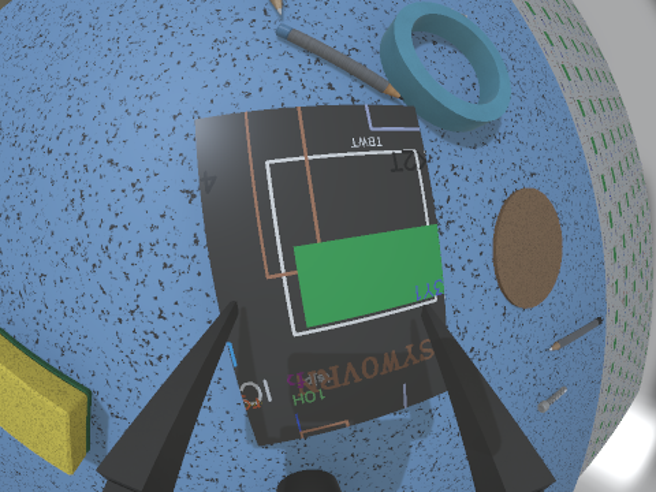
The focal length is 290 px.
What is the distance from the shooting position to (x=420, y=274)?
0.16 m

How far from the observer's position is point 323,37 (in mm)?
156

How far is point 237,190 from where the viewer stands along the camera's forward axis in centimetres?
13.5

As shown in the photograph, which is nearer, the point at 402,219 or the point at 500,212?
the point at 402,219

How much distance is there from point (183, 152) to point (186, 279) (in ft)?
0.23

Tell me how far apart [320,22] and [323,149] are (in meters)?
0.10

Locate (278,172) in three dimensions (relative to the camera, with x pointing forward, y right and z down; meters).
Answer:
(0.140, -0.025, -0.036)

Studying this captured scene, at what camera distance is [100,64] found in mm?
121

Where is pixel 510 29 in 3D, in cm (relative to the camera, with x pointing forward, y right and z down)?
(20.0, 19.1, -22.6)

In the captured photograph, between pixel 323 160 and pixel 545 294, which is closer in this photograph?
pixel 323 160

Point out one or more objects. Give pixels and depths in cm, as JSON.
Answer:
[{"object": "bolt", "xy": [548, 401], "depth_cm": 20.9}, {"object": "pen", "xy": [336, 59], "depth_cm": 15.0}, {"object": "pencil", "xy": [576, 334], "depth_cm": 21.4}, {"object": "book", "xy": [323, 261], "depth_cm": 14.6}, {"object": "sponge", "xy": [45, 390], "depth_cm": 9.5}, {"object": "coaster", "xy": [526, 248], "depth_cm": 19.2}]

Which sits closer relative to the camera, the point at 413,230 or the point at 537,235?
the point at 413,230

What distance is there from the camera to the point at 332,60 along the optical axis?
15.1 centimetres

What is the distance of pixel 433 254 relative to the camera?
161 mm

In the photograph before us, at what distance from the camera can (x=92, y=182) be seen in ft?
0.41

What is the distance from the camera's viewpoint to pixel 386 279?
0.15m

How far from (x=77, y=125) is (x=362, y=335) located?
0.706ft

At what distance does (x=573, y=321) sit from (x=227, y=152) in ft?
1.13
